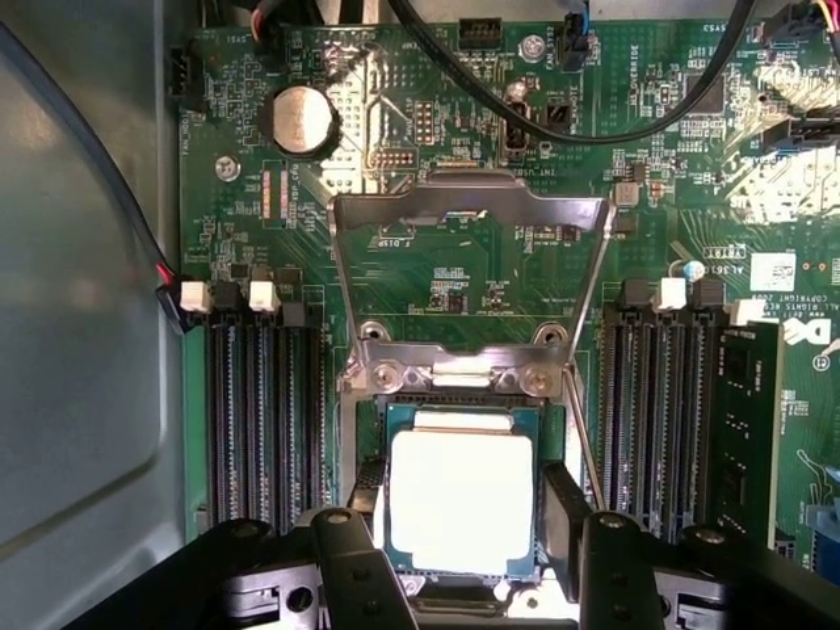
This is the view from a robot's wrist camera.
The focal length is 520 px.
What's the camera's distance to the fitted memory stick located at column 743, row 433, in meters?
About 0.140 m.
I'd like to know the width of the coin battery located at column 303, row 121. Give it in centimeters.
About 2.3 cm.
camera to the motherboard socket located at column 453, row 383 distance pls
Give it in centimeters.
About 15.9 cm.
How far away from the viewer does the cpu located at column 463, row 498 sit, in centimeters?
About 15.8 cm.
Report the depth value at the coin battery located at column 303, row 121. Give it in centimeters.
About 15.8 cm.
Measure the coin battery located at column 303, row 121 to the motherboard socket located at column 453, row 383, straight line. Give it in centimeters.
About 9.3 cm.
